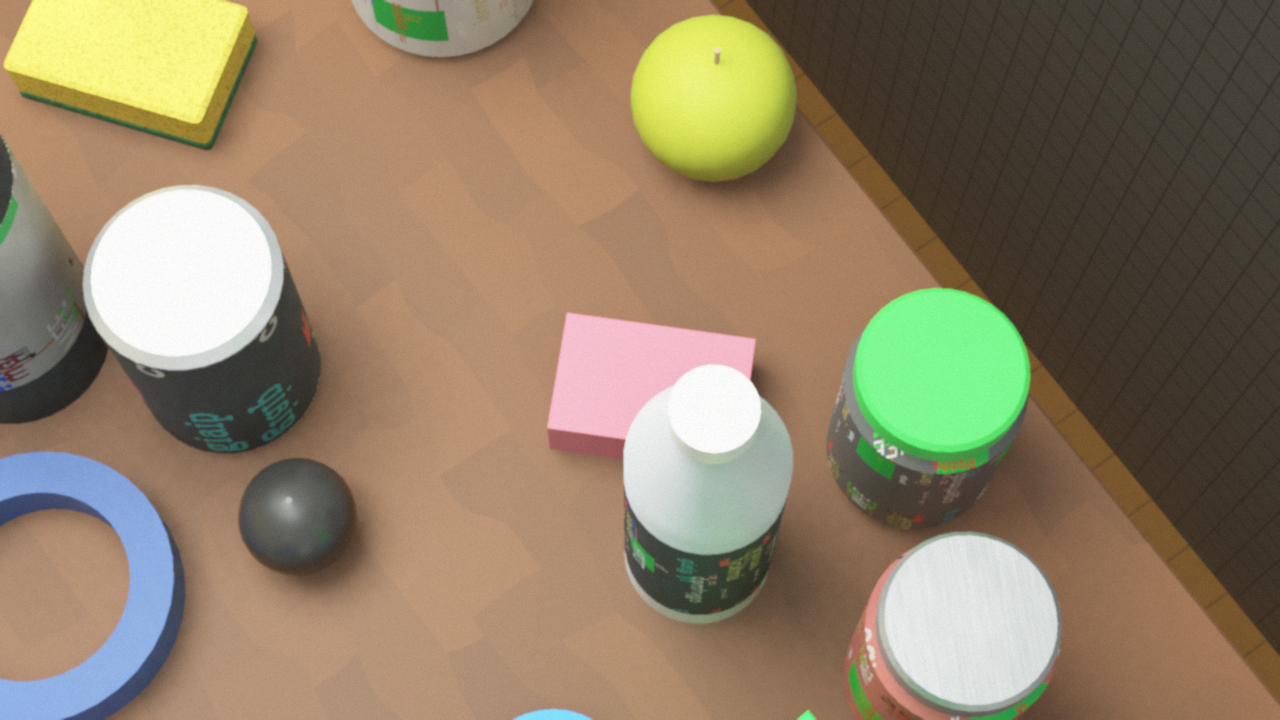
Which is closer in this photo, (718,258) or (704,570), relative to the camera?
(704,570)

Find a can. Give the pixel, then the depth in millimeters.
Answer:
[204,317], 776 millimeters

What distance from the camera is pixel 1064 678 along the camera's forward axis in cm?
84.3

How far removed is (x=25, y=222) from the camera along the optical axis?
76.6 centimetres

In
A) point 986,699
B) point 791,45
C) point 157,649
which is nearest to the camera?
point 986,699

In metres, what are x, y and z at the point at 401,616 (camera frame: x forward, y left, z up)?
(0.850, 0.096, -0.103)

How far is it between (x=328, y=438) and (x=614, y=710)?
0.164m

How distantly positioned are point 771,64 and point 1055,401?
3.170 feet

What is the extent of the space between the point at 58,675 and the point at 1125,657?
41.9 cm

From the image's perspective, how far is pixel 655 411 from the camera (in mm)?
731

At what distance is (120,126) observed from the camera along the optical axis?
0.924 m

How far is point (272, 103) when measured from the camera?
92.8 centimetres

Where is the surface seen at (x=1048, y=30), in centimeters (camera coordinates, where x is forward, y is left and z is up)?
(143.6, -27.7, 22.3)

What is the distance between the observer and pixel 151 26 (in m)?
0.908

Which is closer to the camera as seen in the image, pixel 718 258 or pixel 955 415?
pixel 955 415

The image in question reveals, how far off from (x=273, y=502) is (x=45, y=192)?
19.6cm

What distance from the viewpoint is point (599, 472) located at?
0.871 m

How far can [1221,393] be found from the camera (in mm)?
1524
